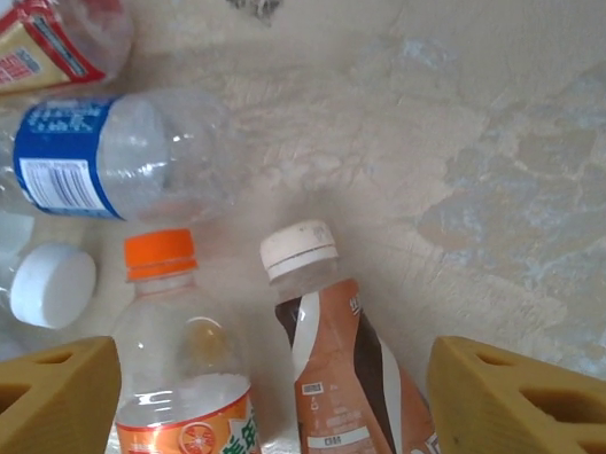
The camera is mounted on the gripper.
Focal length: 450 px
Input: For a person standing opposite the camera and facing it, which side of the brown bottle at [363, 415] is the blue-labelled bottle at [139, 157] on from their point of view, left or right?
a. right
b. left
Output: a
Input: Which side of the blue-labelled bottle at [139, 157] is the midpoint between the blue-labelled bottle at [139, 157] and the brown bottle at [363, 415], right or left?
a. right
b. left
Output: a
